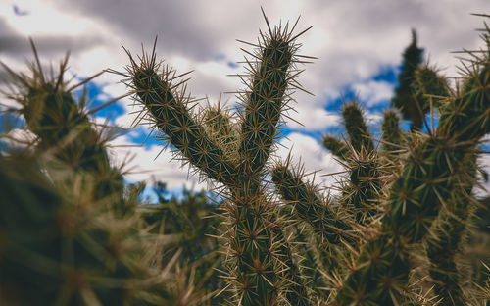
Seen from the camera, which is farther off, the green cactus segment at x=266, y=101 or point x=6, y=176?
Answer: the green cactus segment at x=266, y=101
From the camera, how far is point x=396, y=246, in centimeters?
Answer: 24.0 centimeters
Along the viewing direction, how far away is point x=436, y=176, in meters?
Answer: 0.238 meters
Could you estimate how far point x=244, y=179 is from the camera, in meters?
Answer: 0.341 meters
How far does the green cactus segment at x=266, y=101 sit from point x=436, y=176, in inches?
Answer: 6.5 inches
